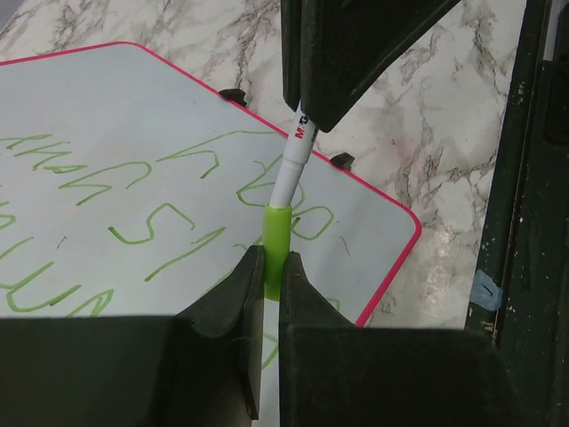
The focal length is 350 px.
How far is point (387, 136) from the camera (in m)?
0.386
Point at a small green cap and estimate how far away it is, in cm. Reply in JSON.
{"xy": [277, 222], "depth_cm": 13.6}
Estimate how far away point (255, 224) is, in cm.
27.1
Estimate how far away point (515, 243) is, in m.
0.333
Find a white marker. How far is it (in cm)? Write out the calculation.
Pixel: (299, 144)
Edges: (278, 208), (308, 118)
Span in the image = sqrt((308 - 278)**2 + (208 - 118)**2) = 95 px
Real span ~ 3.6 cm
Distance from the camera = focal length * real span / span in the image = 350 * 3.6 / 95 = 13.3 cm
